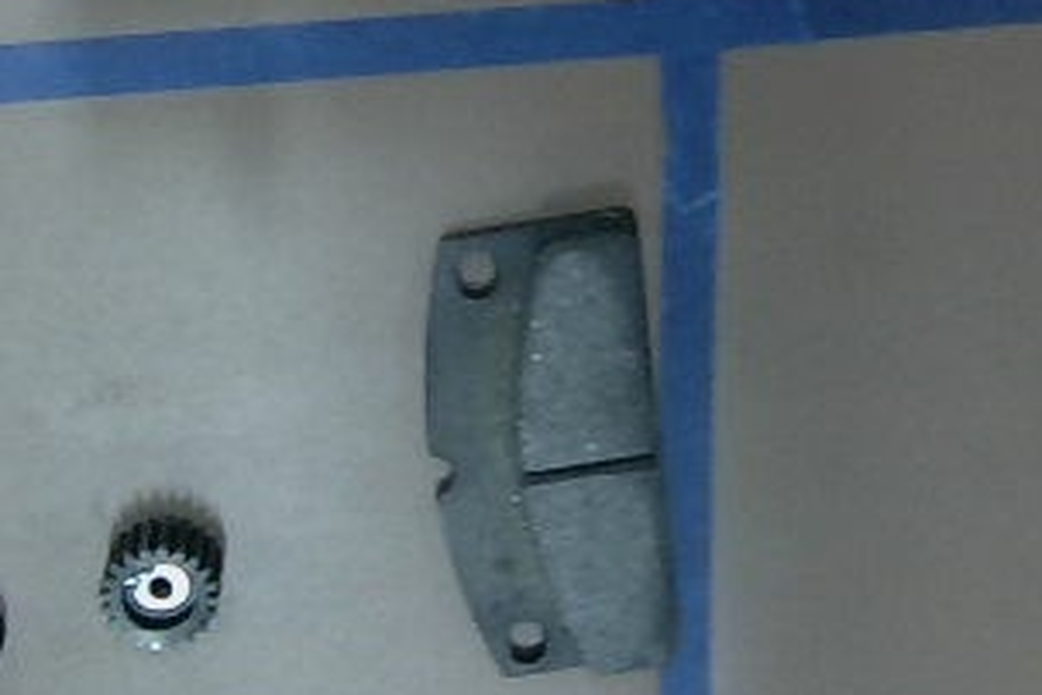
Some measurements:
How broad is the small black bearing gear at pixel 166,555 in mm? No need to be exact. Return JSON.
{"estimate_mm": 22}
